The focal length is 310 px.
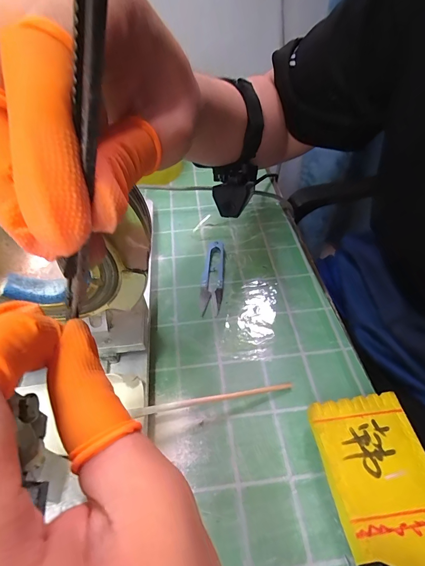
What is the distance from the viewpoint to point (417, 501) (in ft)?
0.646

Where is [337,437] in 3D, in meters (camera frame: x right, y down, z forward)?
(0.088, 0.109, 0.221)

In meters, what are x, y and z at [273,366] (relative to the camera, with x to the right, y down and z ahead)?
(0.055, 0.076, 0.284)

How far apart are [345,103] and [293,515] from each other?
338mm

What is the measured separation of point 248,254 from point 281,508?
249 mm

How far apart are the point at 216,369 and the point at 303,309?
113mm

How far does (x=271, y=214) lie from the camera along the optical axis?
43.2cm

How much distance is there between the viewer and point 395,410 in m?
0.233

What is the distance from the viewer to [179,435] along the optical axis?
249 mm

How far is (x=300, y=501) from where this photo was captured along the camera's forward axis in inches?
8.53

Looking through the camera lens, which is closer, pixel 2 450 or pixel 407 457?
pixel 2 450

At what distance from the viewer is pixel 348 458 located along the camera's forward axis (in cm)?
21.2

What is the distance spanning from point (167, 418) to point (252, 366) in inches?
3.38

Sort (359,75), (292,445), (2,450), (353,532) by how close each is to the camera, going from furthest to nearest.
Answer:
(359,75)
(292,445)
(353,532)
(2,450)

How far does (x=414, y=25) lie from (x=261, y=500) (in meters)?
0.365

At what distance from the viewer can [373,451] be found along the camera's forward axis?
21.5cm

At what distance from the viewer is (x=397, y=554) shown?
0.181m

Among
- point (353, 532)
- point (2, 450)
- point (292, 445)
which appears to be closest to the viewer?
point (2, 450)

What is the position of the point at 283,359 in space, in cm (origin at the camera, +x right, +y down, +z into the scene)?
(6.6, 7.0, 28.8)

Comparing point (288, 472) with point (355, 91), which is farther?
point (355, 91)

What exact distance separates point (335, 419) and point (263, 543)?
0.093 meters

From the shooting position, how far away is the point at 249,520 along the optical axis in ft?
0.694
